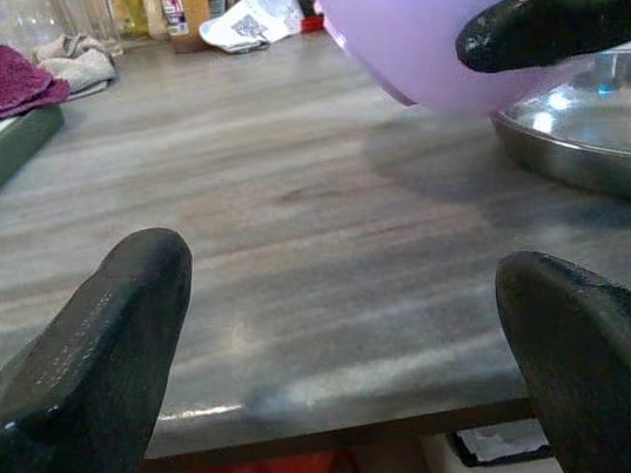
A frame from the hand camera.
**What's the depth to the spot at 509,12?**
14 centimeters

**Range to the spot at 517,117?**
26 centimeters

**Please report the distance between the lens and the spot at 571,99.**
27 centimeters

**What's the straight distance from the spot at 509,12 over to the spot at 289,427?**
14 centimeters

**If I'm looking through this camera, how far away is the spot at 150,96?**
42 centimeters

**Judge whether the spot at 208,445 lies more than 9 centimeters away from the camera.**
Yes

